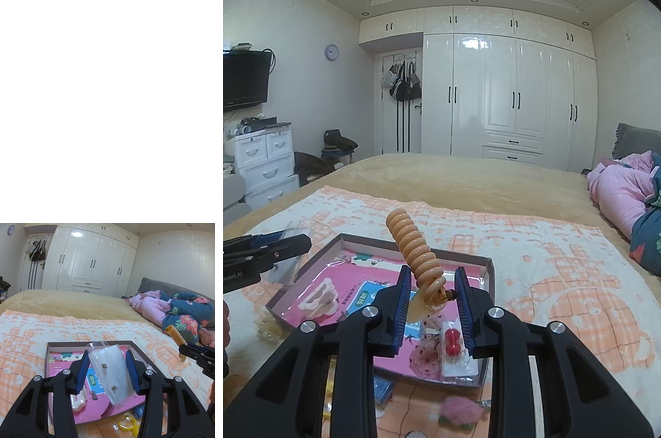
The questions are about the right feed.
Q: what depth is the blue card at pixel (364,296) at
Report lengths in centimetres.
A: About 29.2 cm.
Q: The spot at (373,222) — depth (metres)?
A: About 0.511 m.
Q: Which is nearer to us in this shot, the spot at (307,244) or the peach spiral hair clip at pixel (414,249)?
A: The peach spiral hair clip at pixel (414,249).
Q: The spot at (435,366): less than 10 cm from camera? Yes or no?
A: No.
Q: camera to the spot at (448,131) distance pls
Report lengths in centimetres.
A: About 248.2 cm.
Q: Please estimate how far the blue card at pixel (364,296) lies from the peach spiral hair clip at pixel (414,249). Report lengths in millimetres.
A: About 223 mm.
